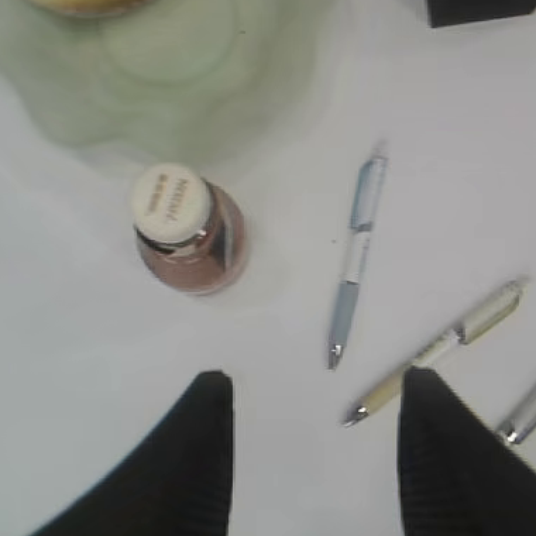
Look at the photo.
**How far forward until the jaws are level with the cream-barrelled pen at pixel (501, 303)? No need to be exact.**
0.29 meters

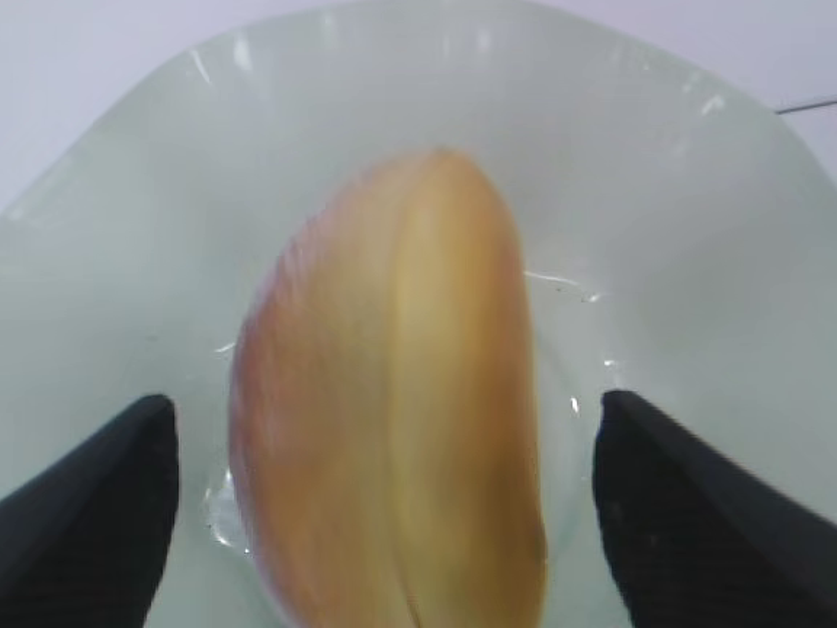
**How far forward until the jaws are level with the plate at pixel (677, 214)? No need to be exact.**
0.07 meters

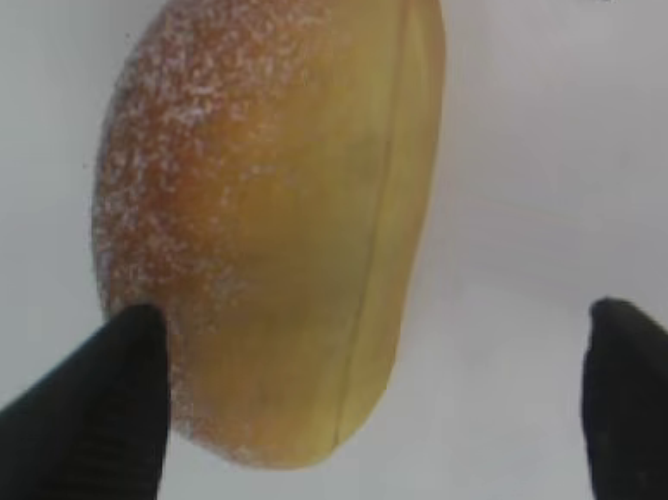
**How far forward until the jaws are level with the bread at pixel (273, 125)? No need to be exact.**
0.03 meters

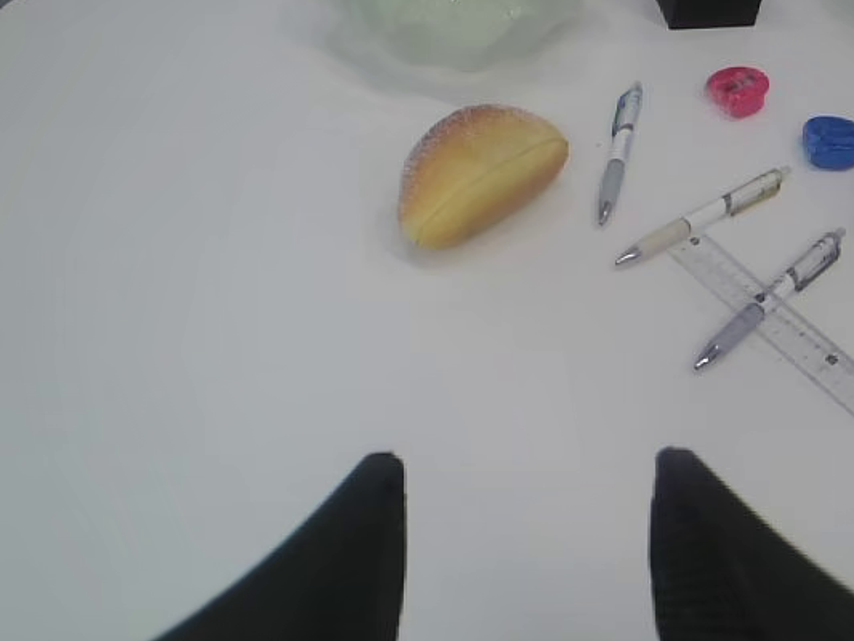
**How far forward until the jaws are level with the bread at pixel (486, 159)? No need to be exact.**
0.34 meters

